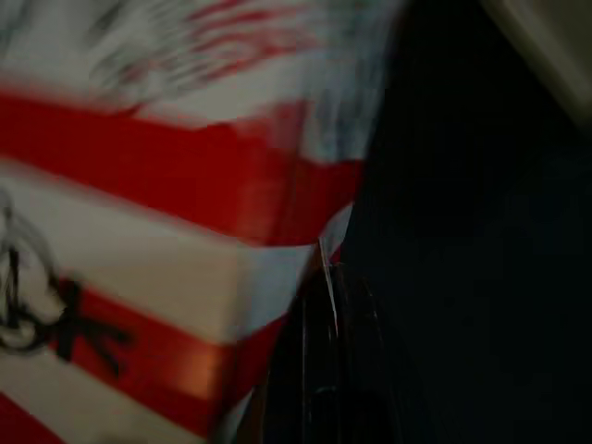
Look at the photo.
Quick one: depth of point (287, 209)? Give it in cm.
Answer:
I'd say 7.9 centimetres.
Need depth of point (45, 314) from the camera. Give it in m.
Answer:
Point (45, 314) sits about 0.085 metres away.
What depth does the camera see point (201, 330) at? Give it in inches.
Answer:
Approximately 2.8 inches.
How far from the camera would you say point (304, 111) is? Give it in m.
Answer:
Estimated at 0.075 metres.
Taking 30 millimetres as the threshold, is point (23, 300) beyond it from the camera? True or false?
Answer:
True.
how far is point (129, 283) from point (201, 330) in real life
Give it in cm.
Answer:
I'd say 1.8 centimetres.
